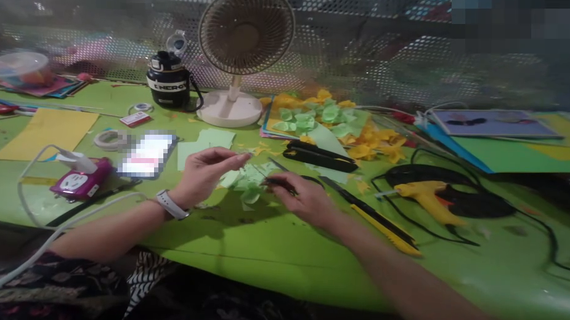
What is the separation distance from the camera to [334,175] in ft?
1.576

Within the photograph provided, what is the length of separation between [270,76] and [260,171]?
474mm

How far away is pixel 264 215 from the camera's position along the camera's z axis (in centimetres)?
35.3

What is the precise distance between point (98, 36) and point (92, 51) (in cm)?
17.0

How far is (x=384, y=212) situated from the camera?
0.453m

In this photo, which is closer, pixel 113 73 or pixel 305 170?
pixel 305 170

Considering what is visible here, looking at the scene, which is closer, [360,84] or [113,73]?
[113,73]

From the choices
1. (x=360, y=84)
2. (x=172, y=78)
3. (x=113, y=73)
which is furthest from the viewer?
(x=360, y=84)

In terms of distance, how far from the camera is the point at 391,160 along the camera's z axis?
581 millimetres

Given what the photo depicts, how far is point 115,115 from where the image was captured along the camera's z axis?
0.398 meters

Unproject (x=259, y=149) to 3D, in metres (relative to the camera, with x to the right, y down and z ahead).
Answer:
(-0.059, -0.034, 0.469)

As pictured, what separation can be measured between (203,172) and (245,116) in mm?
314

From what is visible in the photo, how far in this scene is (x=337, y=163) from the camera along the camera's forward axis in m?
0.489

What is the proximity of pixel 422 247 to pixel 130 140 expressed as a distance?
616 mm

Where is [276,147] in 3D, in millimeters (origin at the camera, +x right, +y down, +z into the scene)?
(-23, -42, 495)

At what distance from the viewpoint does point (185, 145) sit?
1.336 feet

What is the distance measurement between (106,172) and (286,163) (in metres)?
0.381

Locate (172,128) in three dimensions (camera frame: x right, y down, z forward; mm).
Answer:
(-280, -108, 431)

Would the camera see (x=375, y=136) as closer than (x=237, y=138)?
No

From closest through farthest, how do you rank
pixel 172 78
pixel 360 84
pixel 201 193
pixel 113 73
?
pixel 201 193 → pixel 172 78 → pixel 113 73 → pixel 360 84

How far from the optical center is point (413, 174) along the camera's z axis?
0.561 meters

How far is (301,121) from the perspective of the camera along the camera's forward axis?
1.793 feet

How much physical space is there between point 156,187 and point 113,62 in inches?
28.41
